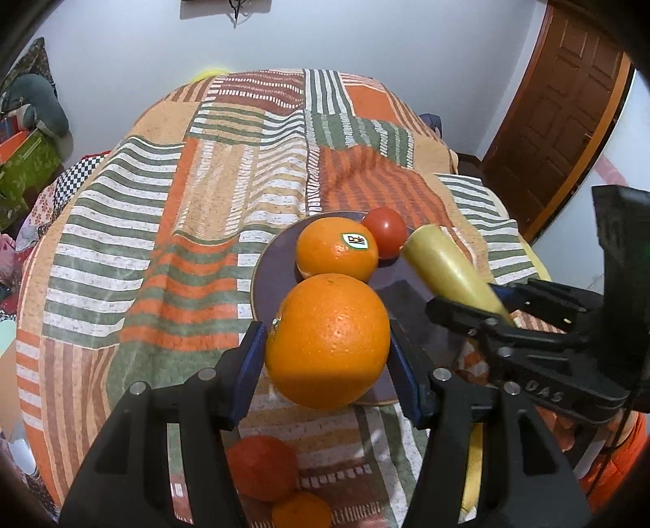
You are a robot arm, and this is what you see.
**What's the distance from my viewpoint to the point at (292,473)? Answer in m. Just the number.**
0.107

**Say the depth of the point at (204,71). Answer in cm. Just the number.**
80.4

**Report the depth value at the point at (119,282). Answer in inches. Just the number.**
7.2

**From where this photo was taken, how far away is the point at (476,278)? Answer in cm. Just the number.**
14.2

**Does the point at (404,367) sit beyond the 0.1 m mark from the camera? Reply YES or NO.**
NO

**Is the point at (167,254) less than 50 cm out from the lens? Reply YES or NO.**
YES

